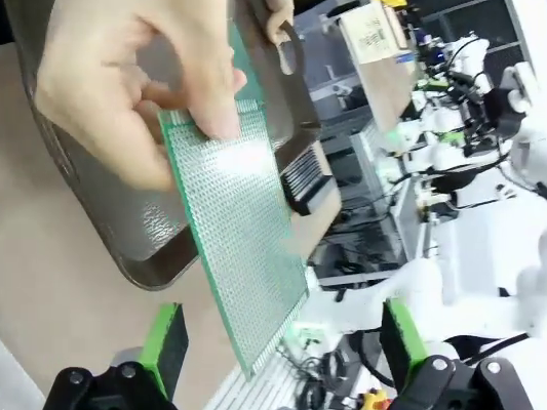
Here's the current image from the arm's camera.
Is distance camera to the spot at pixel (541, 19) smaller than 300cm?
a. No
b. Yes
a.

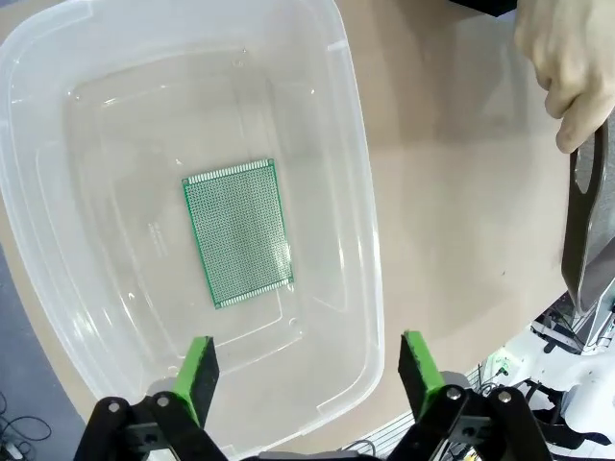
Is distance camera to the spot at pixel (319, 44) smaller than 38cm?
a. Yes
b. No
a.

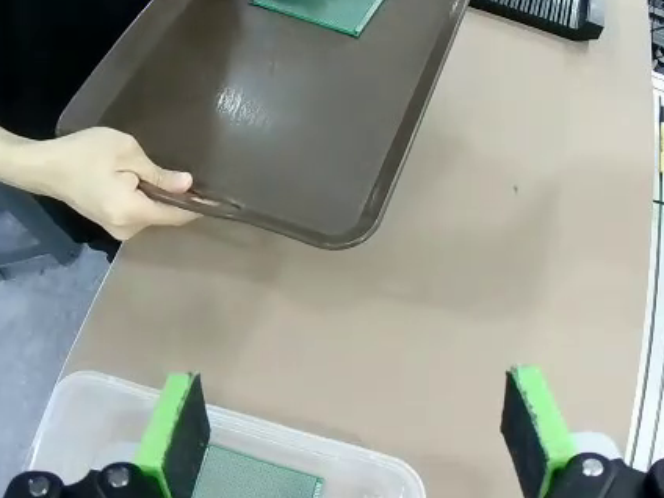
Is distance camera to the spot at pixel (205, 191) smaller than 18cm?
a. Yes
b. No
b.

